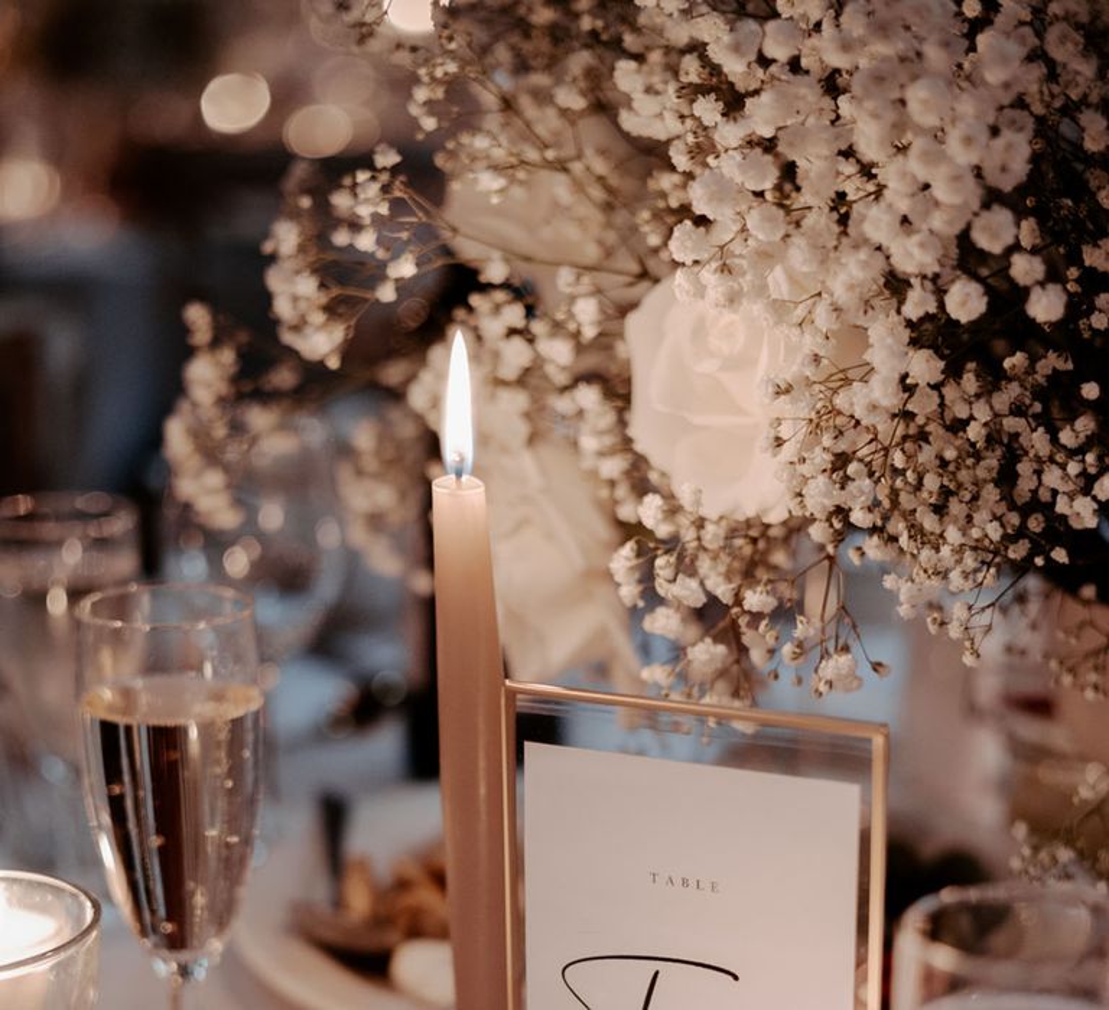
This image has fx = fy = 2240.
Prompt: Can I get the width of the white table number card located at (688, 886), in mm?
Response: Probably around 101 mm.

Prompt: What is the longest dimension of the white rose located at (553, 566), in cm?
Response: It's 9.0 cm long.

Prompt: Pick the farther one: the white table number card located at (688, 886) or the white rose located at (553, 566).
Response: That would be the white rose.

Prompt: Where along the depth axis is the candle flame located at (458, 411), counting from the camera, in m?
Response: The camera is 0.671 m from the candle flame located at (458, 411).

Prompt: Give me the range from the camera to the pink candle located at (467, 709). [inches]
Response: 26.6 in from the camera.

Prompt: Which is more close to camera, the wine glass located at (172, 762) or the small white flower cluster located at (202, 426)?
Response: Looks like the wine glass.

